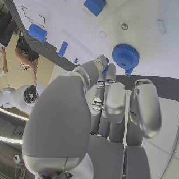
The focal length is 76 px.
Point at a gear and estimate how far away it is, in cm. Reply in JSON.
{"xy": [126, 57], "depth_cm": 12.8}
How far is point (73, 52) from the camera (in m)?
0.25
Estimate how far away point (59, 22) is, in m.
0.15
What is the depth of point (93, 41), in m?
0.17
